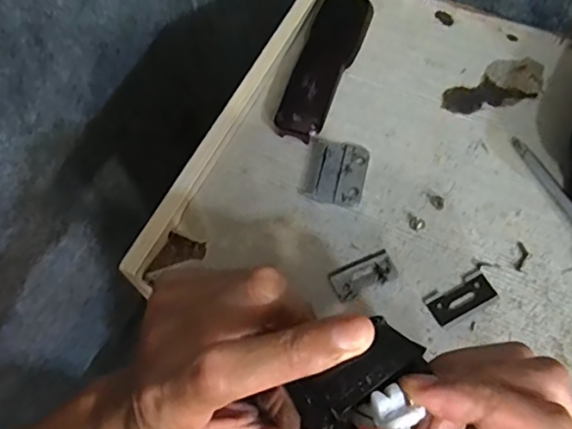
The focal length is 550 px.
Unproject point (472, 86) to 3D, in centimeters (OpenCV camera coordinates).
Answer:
(13.7, -9.4, 40.6)

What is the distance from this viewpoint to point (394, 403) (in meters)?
0.180

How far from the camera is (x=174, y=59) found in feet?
2.292

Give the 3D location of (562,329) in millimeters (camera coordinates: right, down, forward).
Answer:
(162, 67, 321)

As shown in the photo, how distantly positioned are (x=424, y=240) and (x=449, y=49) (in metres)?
0.163

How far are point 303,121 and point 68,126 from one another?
330 millimetres

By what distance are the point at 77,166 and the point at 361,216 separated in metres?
0.406

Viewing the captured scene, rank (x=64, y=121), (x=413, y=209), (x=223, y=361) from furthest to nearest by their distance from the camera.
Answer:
1. (x=64, y=121)
2. (x=413, y=209)
3. (x=223, y=361)

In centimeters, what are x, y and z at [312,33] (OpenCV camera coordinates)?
(2.0, -14.0, 42.9)

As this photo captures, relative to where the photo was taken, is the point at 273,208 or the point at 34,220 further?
the point at 34,220

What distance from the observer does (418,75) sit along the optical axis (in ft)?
1.356

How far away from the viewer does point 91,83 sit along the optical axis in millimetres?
613

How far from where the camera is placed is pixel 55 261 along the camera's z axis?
661 millimetres

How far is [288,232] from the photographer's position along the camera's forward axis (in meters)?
0.366

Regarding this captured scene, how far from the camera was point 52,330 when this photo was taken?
0.698m

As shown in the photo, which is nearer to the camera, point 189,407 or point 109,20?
point 189,407

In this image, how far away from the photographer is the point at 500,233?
0.352 m

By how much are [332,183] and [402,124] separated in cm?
7.2

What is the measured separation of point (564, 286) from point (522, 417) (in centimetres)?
18.9

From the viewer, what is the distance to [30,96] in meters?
0.539

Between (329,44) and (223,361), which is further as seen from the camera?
(329,44)

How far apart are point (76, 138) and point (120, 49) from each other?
0.372 ft

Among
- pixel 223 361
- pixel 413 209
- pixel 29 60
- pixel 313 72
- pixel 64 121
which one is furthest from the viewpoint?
pixel 64 121
